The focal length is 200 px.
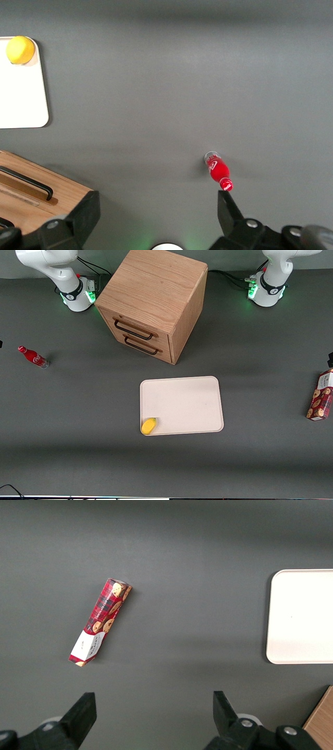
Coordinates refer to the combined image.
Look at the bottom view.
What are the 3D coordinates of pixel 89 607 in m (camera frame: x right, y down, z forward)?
(-0.206, -0.054, 0.530)

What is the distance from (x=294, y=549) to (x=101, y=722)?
725mm

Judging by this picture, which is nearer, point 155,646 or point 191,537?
point 191,537

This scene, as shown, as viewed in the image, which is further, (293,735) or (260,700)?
(260,700)

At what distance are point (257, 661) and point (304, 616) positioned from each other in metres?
0.18

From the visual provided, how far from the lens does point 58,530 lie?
1.624ft

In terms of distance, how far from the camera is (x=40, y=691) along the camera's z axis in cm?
57.2

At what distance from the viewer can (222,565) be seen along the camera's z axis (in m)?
0.52

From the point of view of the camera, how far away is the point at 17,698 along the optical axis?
1.886ft

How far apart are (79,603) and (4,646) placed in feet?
0.77

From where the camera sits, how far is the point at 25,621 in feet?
1.75

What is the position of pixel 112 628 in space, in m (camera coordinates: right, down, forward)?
(-0.149, 0.003, 0.544)

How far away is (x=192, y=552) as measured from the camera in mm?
514

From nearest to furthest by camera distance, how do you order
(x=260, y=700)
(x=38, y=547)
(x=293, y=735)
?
(x=293, y=735) < (x=38, y=547) < (x=260, y=700)

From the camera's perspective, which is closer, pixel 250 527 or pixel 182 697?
pixel 250 527

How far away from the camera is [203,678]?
57.6 cm

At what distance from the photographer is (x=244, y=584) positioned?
0.53 m

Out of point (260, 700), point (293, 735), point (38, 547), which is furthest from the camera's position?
point (260, 700)

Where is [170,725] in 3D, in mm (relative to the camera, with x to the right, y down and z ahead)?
(7, 293, 605)

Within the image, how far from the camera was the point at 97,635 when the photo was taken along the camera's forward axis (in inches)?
19.18

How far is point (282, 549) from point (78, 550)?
1.716 ft

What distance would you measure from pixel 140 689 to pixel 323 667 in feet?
1.74

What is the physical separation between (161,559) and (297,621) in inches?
16.07
